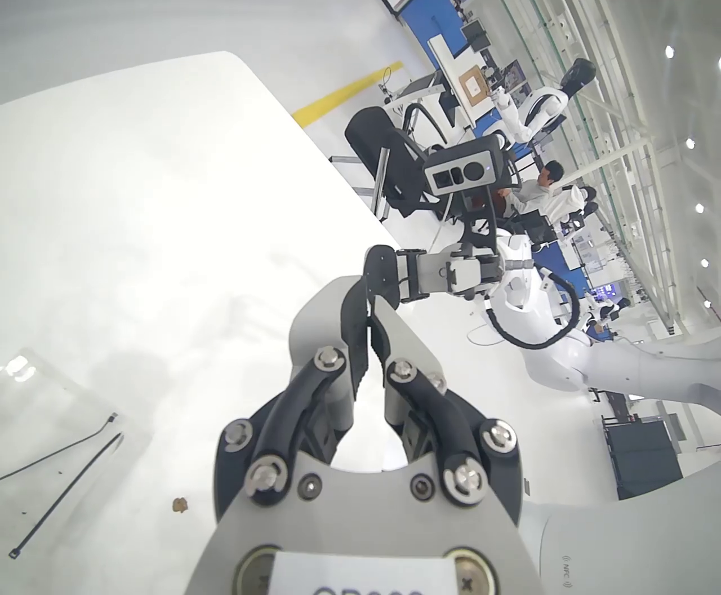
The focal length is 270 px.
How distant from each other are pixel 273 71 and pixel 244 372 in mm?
2061

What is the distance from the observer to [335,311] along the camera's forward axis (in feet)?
0.325

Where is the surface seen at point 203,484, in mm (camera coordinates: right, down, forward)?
(-152, 174, 239)

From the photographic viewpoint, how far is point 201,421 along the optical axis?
0.255 m

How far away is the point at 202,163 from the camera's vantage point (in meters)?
0.343

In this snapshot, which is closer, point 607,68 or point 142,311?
point 142,311

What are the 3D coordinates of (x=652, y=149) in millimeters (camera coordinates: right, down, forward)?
(4701, -2441, 3963)

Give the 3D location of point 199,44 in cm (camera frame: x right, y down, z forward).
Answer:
(-85.4, -128.7, 126.5)

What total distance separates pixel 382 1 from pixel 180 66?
19.765ft

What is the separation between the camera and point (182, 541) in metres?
0.212

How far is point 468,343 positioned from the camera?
271.0 centimetres

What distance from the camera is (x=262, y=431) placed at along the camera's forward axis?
0.070 m

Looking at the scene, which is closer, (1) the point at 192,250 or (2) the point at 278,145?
(1) the point at 192,250

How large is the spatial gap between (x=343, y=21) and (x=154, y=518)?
4.005 m

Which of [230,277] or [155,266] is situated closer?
[155,266]

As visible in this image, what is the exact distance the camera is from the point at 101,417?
203 mm

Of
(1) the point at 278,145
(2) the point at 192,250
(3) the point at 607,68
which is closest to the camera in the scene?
(2) the point at 192,250

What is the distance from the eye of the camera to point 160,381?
0.241m

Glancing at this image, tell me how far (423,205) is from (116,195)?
3.518 feet

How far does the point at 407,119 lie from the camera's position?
1297 mm

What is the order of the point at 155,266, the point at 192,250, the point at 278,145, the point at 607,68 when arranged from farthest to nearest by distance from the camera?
the point at 607,68 → the point at 278,145 → the point at 192,250 → the point at 155,266

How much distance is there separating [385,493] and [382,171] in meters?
1.114

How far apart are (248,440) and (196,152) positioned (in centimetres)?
40.3
